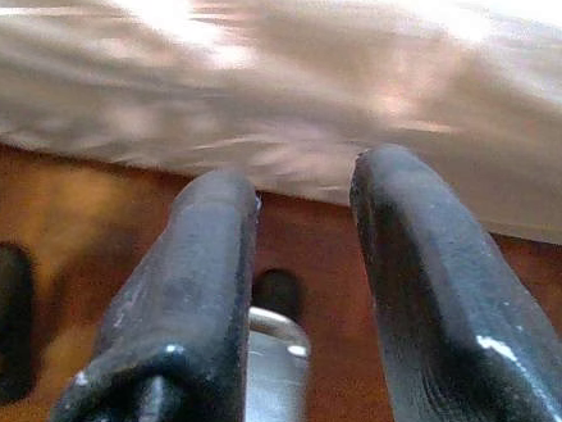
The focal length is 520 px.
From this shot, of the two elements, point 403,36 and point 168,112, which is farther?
point 168,112

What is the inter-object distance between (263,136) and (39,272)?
475mm

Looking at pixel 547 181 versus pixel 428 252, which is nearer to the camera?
pixel 428 252

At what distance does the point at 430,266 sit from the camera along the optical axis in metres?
0.06

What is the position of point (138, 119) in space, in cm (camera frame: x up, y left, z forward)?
(5.8, 9.2, 33.4)

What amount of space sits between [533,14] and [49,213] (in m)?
0.61

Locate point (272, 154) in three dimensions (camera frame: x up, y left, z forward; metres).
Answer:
(0.039, 0.007, 0.359)

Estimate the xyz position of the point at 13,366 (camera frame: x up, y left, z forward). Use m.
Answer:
(-0.192, 0.331, 0.625)

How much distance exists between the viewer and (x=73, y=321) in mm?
667

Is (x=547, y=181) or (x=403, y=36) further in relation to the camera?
(x=547, y=181)

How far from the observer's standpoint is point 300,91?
26.9cm

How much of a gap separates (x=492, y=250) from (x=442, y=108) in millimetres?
212

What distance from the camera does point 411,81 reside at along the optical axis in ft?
0.84

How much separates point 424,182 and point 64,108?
1.005ft

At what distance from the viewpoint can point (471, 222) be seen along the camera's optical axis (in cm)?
6.9

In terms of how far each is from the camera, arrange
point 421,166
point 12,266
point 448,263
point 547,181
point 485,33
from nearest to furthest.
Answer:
point 448,263, point 421,166, point 485,33, point 547,181, point 12,266

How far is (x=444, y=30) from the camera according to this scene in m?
0.24

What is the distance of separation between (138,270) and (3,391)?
690mm

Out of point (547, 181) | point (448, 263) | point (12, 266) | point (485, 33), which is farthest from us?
point (12, 266)

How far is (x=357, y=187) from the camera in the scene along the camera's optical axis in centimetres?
9.6

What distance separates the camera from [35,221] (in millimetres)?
672

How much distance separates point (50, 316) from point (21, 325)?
4.3 centimetres

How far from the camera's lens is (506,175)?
302 millimetres
